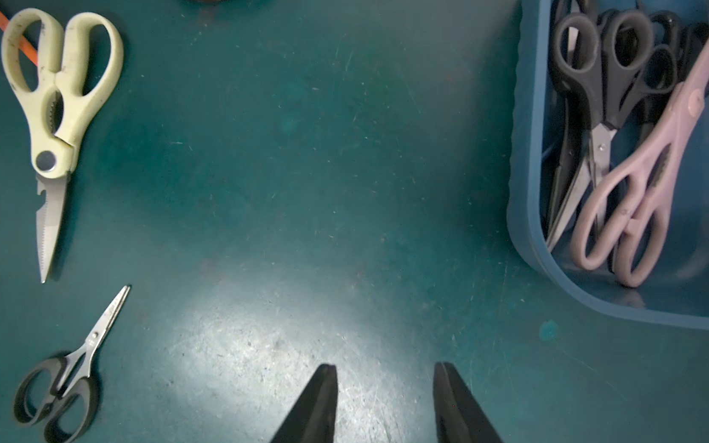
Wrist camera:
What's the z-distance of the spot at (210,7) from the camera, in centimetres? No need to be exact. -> 24 centimetres
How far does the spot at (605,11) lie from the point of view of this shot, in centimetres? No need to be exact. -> 21 centimetres
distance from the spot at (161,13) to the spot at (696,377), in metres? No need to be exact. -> 0.48 metres
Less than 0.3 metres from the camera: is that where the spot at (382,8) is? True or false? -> true
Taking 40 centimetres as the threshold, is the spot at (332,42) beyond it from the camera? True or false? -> false
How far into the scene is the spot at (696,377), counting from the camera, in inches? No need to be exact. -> 7 inches
